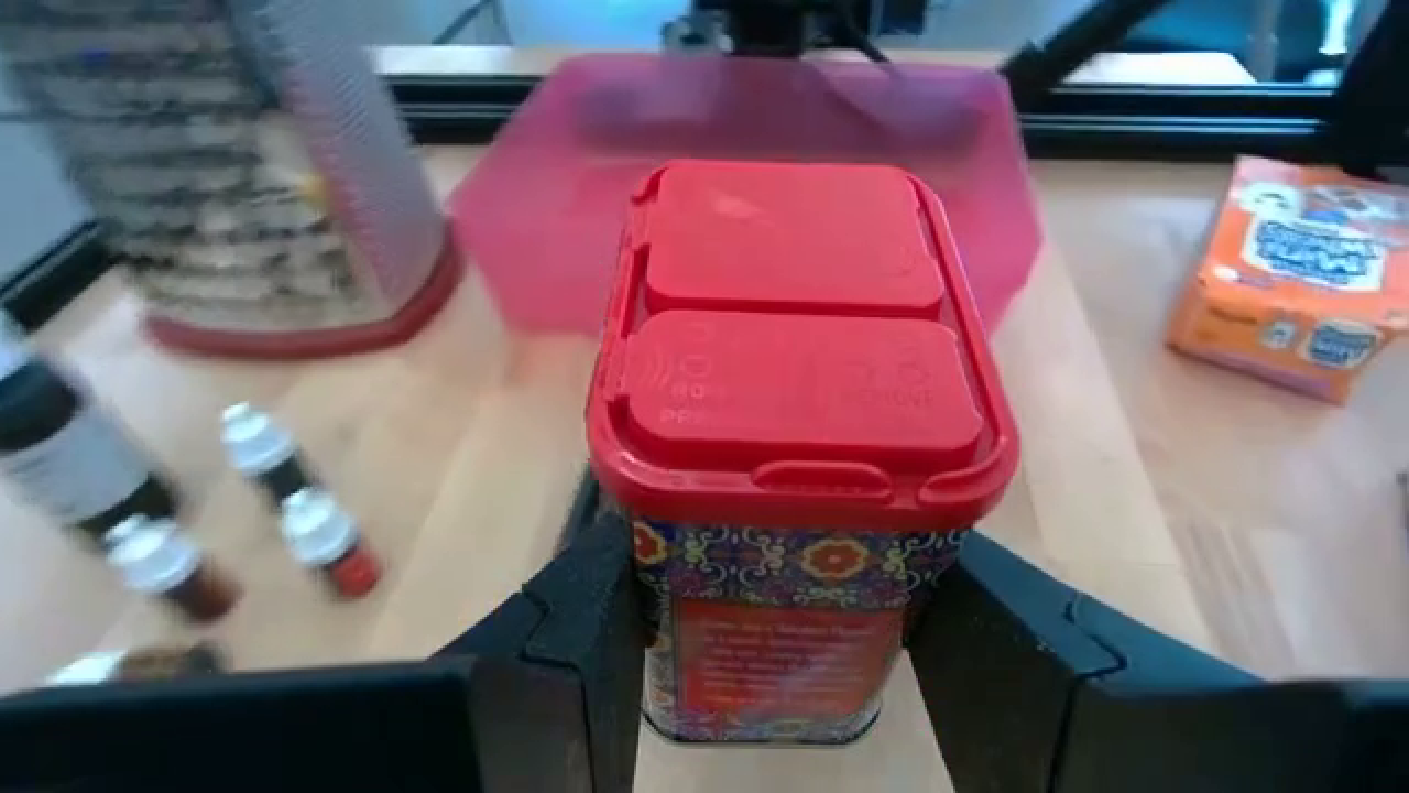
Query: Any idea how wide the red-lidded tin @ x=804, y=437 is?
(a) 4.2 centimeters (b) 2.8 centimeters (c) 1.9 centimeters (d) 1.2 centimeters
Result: a
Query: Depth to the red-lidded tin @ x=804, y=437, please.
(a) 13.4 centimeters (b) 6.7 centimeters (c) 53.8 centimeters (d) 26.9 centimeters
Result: b
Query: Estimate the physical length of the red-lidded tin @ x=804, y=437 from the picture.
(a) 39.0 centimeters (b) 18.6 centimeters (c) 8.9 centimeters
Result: c
